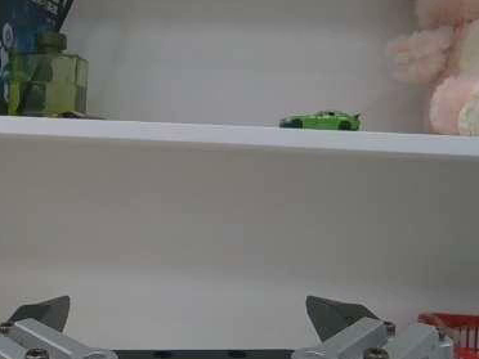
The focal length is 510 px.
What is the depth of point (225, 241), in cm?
74.0
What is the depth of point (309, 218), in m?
0.73
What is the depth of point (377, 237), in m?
0.72
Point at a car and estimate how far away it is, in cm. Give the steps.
Pixel: (319, 119)
Edge pixels: (280, 120), (361, 120)
Apparent size = 361 − 280 = 81 px
Physical size ≈ 8.3 cm
Distance = focal length × physical size / apparent size = 510 × 8.3 / 81 = 52.3 cm
